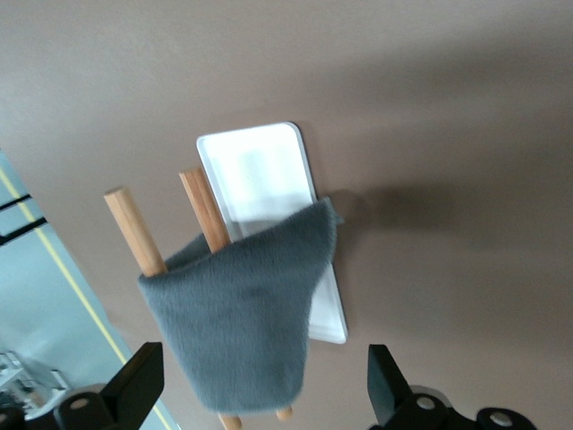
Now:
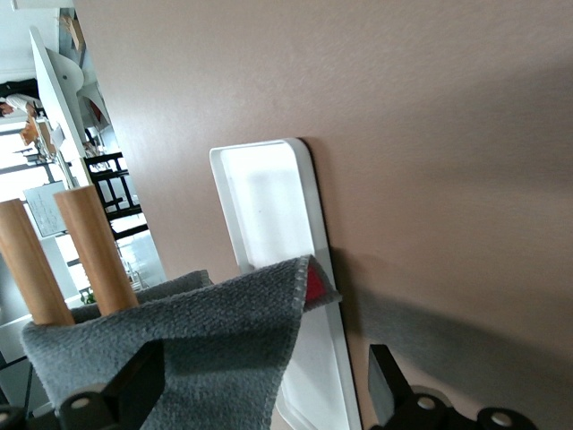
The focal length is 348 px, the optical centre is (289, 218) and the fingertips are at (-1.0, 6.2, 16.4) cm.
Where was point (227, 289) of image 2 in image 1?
[290, 223]
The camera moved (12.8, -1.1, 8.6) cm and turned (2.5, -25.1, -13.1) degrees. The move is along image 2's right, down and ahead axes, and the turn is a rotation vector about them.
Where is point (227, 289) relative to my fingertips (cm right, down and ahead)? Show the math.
Match in image 1: (290, 223)
Lens distortion: small
Without the rotation = (290, 223) rotated by (-2.5, 25.1, 13.1) degrees = (449, 259)
Parallax in x = 449 - 227 = 222 px
Pixels from centre = 449 - 289 = 160 px
Depth = (focal length × move right - pixels from centre × move ahead) / parallax = (348 × 12.8 - 160 × 8.6) / 222 = (4454.4 - 1376) / 222 = 3078.4 / 222 = 13.9 cm
Right of the camera = (x - centre x) × depth / focal length = (227 - 289) × 13.9 / 348 = -2.5 cm
Down from the camera = (y - centre y) × depth / focal length = (289 - 218) × 13.9 / 348 = 2.8 cm
Offset = (right, down, depth) - fingertips = (-2.5, 2.8, 13.9) - (-1.0, 6.2, 16.4) = (-1.5, -3.4, -2.5) cm
Would closing now pinch that exact spot? no
